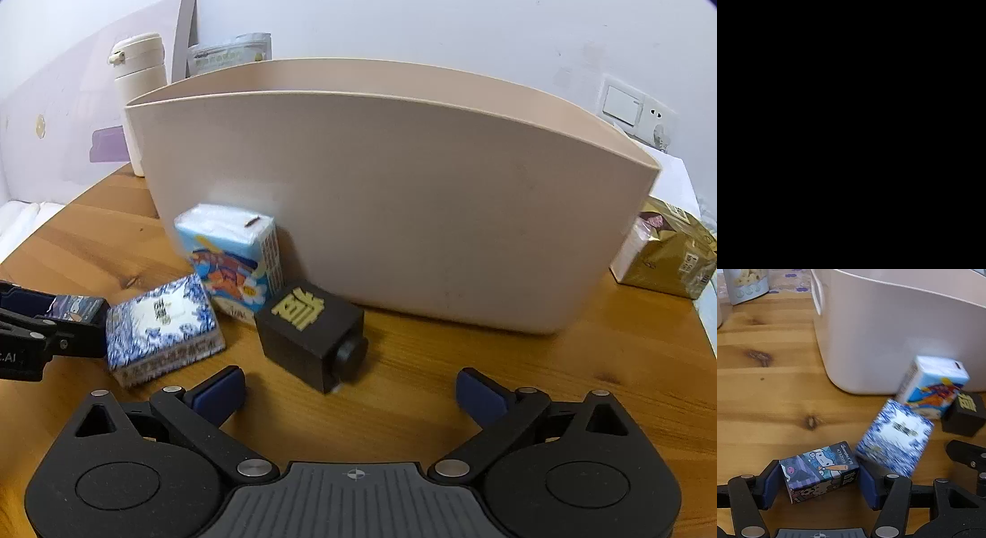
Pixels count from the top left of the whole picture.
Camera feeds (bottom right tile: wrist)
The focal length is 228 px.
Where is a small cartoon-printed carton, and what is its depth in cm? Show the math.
Pixel: (819, 475)
Endpoints: (785, 482), (856, 461)
Apparent span = sqrt((856 - 785)^2 + (482 - 461)^2) = 74 px
Physical span: about 4.7 cm
Distance = focal length * physical span / apparent span = 228 * 4.7 / 74 = 14.5 cm
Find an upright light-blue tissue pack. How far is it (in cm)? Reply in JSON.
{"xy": [932, 386], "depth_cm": 16.4}
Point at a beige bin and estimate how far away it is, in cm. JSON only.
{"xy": [912, 334], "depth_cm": 14.9}
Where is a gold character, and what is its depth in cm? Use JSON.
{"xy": [967, 403], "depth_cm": 18.3}
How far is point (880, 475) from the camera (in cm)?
11.7
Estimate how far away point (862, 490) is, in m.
0.13
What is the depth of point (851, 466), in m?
0.14
